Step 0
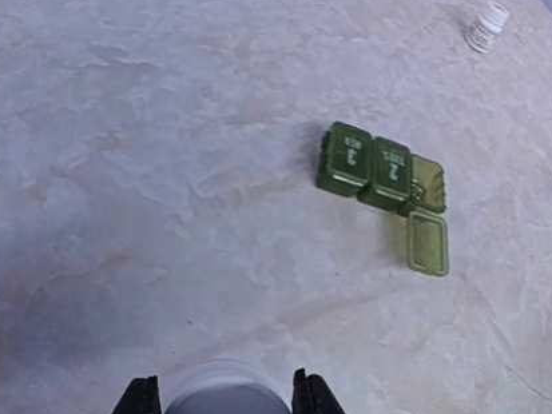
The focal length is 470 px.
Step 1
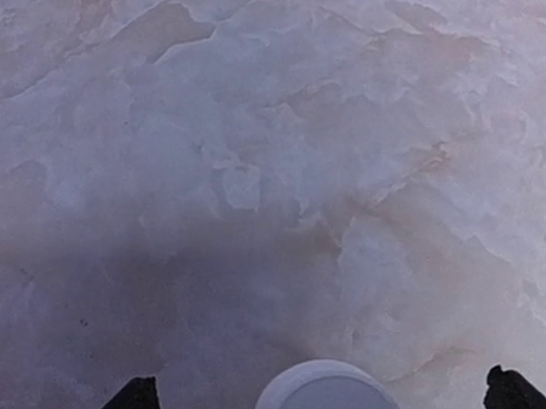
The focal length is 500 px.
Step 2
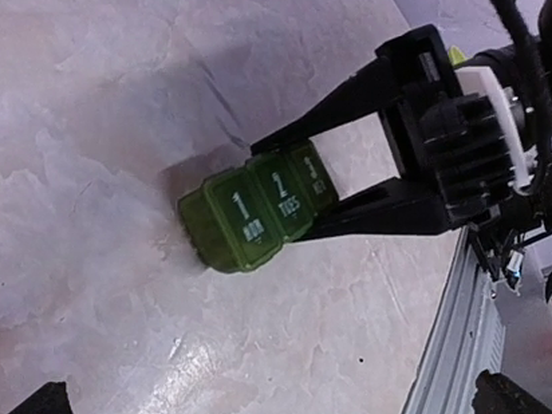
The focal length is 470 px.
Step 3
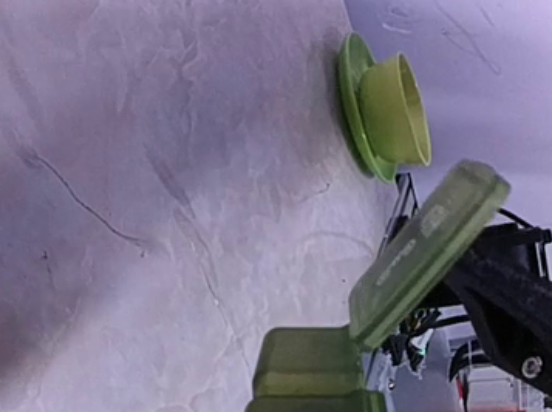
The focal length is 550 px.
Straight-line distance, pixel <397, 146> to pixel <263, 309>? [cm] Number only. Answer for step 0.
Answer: 13.8
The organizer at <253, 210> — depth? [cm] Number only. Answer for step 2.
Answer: 19.8
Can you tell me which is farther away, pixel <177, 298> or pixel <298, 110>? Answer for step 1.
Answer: pixel <298, 110>
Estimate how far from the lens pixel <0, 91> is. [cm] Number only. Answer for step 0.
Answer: 24.9
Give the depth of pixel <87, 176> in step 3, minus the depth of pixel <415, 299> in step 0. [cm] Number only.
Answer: -10.5
